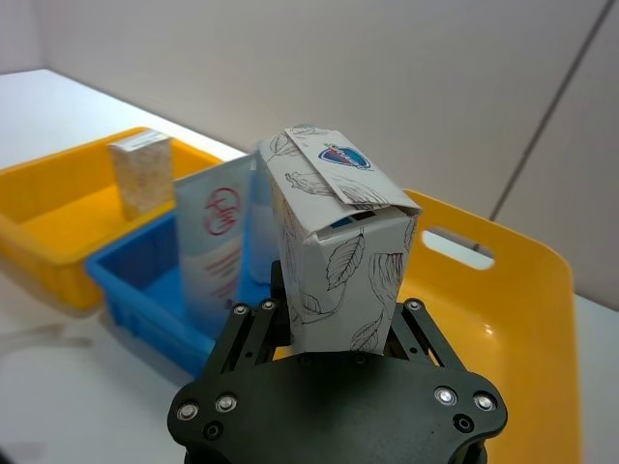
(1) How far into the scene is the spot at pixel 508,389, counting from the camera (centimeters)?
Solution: The camera is 35.4 cm from the spot at pixel 508,389.
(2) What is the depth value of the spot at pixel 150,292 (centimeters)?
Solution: Around 39.9 cm.
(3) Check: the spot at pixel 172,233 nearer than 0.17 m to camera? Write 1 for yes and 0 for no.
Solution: 0
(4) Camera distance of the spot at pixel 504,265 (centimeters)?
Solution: 40.9 cm, roughly.
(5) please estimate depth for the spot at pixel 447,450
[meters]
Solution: Somewhere near 0.093 m.
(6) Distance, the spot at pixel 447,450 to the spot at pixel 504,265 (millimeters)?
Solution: That's roughly 361 mm.
